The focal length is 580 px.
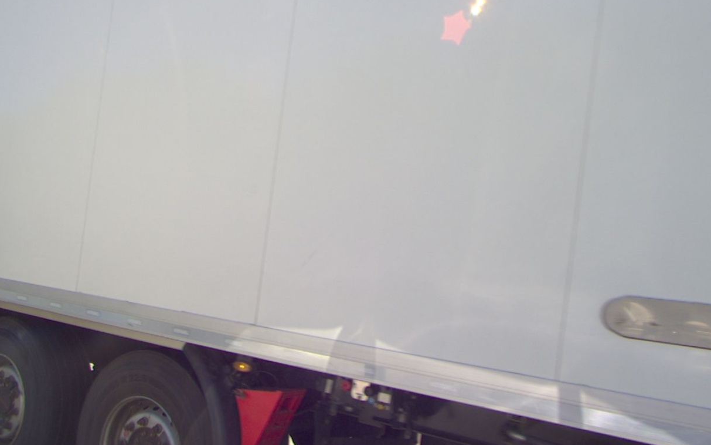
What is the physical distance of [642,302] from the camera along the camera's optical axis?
1.79 m

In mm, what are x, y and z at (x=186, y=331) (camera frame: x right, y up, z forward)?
(-781, -483, 2607)

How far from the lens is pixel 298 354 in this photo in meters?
2.33

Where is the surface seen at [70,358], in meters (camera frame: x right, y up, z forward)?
(-1.68, -0.76, 3.26)

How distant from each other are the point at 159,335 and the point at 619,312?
195cm

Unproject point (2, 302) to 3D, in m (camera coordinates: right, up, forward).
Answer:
(-2.09, -0.45, 3.30)

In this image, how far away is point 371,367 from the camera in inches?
81.2

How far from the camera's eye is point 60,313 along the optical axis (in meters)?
3.03

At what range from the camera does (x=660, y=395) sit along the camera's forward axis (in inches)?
67.5

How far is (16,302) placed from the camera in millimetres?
3237

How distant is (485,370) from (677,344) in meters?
0.57

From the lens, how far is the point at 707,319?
5.60 ft

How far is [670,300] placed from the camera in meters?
1.76

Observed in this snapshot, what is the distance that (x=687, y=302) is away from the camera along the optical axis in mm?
1738
